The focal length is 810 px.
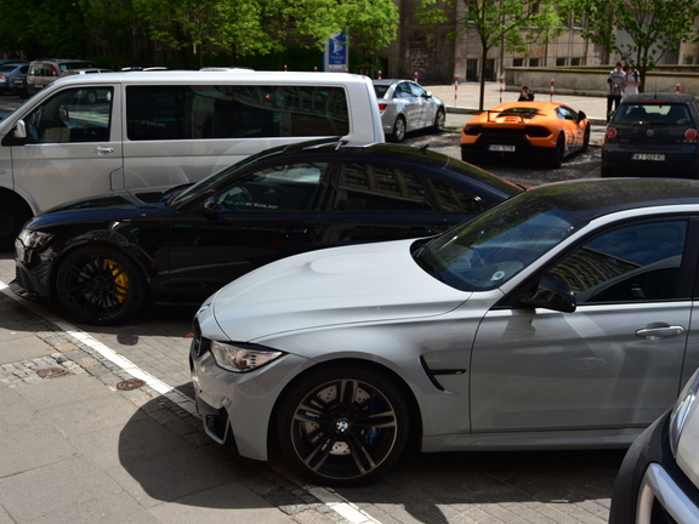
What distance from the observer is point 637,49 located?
22.0 m

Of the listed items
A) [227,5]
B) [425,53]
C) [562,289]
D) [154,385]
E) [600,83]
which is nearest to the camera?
[562,289]

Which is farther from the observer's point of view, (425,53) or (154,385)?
(425,53)

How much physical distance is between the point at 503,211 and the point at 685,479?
2697 mm

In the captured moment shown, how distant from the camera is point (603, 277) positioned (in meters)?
4.27

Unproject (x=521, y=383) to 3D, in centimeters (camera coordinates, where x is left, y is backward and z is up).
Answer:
(-89, -420, -63)

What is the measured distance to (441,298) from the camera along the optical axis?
4230 millimetres

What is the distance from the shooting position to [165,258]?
6840 mm

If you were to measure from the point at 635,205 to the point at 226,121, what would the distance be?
579 cm

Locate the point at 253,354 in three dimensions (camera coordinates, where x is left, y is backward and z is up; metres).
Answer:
(0.50, -4.21, -0.48)

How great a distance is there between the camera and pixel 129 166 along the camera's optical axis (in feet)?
30.3

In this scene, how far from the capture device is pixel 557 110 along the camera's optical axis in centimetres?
1731

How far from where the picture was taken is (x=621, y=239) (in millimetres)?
4289

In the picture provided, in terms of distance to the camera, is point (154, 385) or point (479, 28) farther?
point (479, 28)

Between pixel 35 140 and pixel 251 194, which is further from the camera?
pixel 35 140

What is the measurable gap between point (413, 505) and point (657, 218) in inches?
78.0

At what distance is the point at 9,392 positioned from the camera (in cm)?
563

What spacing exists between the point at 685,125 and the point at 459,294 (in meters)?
12.1

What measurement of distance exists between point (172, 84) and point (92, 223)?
2664 mm

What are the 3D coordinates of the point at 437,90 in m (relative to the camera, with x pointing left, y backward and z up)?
(-4.47, -41.16, 8.72)

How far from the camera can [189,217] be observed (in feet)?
22.4

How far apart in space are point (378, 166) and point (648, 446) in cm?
431

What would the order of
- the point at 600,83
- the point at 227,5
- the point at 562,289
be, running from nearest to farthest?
the point at 562,289 < the point at 227,5 < the point at 600,83
